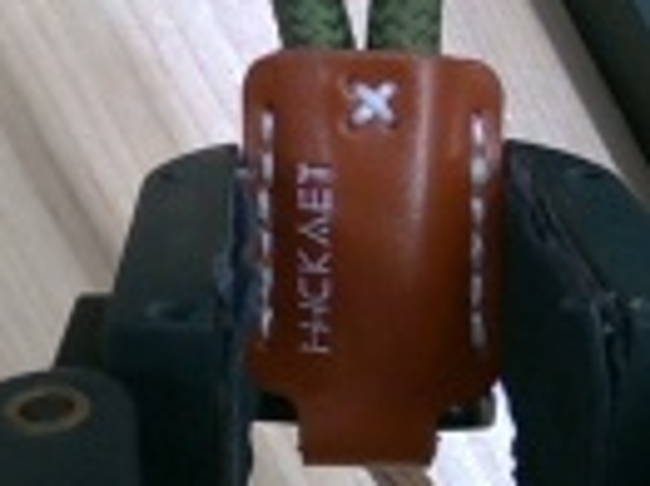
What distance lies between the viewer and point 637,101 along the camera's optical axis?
0.782 feet

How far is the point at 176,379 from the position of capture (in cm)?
7.1

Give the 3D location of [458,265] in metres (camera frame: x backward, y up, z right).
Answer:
(-0.084, -0.002, 0.010)

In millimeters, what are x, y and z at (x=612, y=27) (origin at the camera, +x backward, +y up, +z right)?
(-232, 47, 62)

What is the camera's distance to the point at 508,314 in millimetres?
88

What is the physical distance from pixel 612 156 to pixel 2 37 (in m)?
0.14

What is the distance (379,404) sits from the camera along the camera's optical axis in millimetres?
83

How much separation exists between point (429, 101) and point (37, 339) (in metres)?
0.16

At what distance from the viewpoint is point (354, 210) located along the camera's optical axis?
0.08 meters

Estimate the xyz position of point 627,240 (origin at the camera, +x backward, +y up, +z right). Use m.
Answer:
(-0.081, 0.000, 0.022)

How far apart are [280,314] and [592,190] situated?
0.092 ft

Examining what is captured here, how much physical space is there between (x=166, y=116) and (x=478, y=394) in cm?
15.8

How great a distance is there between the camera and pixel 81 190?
229 millimetres

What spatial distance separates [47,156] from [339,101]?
0.16m

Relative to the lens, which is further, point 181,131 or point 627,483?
point 181,131

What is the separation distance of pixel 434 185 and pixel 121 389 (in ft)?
0.09

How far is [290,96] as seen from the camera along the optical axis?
3.24 inches

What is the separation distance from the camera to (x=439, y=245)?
0.08 metres

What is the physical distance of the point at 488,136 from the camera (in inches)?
3.34
